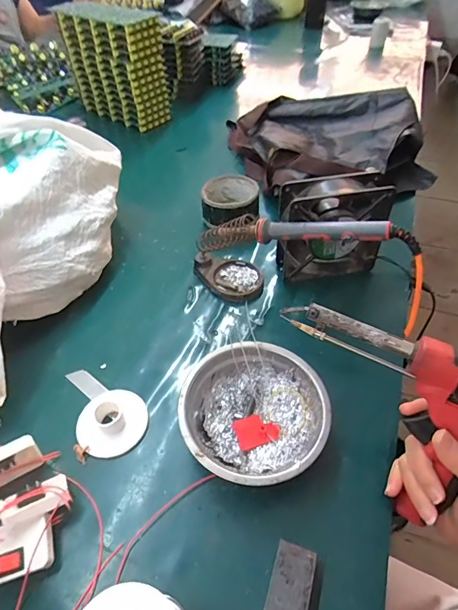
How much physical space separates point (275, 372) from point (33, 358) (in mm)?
269

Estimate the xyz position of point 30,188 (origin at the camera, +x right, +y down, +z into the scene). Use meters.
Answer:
(-0.214, -0.125, 0.421)

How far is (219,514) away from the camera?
31.5cm

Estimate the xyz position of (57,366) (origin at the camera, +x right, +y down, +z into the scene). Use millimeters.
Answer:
(-186, 67, 423)

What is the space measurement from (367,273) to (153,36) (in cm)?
64.9

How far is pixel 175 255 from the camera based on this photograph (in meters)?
0.533

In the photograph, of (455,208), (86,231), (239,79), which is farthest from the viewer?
(455,208)

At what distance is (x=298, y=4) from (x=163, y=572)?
73.97 inches

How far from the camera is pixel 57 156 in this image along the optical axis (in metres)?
0.448

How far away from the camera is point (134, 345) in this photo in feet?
1.424

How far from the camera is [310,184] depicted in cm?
43.5

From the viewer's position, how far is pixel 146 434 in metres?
0.364

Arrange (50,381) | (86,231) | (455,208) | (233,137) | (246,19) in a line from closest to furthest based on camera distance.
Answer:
(50,381) < (86,231) < (233,137) < (246,19) < (455,208)

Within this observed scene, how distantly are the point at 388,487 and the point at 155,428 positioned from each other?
20.6cm

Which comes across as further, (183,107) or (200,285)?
(183,107)

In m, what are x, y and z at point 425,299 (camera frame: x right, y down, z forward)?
(0.295, -0.009, 0.585)

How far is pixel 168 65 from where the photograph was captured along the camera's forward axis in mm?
868

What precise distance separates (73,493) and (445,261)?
1.603 meters

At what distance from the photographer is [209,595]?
28.2 centimetres

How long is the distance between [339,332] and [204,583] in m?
0.214

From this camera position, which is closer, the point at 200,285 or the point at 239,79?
the point at 200,285

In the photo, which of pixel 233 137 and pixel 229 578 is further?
pixel 233 137

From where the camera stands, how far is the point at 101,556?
0.300 meters
